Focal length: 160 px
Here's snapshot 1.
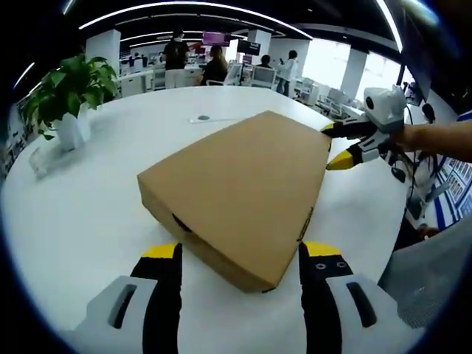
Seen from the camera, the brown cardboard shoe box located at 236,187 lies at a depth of 13.5 centimetres.
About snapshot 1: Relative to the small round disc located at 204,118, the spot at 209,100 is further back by 15.4 centimetres.
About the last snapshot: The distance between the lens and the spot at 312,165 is 18.0 centimetres.
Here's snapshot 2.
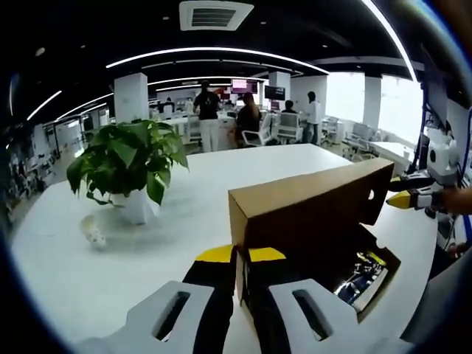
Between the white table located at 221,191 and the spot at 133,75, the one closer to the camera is the white table located at 221,191.
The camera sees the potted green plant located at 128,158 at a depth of 22.6 centimetres.
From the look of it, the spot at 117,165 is 26.1 centimetres from the camera.
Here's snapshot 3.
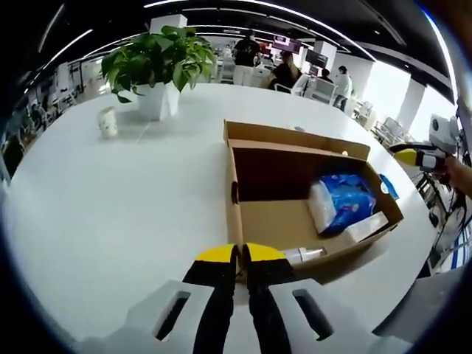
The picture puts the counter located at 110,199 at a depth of 20.7 centimetres.
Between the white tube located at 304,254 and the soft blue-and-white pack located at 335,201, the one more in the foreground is the white tube.
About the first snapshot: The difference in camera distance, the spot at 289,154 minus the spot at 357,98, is -300.6 centimetres.
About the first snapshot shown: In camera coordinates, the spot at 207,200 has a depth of 12.0 centimetres.
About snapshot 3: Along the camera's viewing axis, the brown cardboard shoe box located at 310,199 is 26.0 centimetres out.
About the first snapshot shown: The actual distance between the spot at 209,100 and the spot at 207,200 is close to 61.5 centimetres.
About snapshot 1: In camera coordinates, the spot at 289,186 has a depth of 14.6 centimetres.
